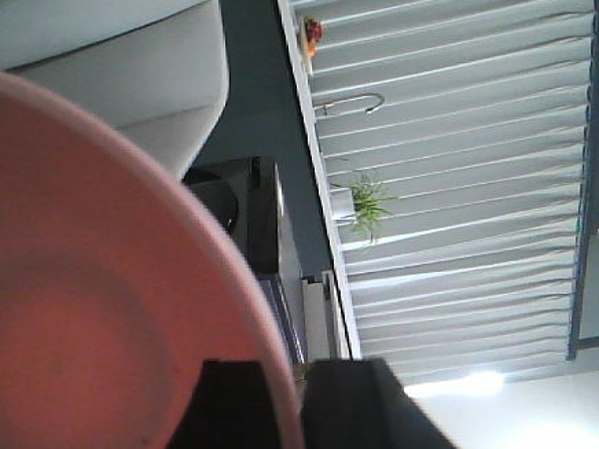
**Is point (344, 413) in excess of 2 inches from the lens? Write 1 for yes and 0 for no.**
1

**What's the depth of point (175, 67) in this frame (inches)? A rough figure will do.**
42 inches

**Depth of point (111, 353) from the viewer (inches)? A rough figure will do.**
7 inches

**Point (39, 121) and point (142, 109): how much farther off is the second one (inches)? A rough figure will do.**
36 inches

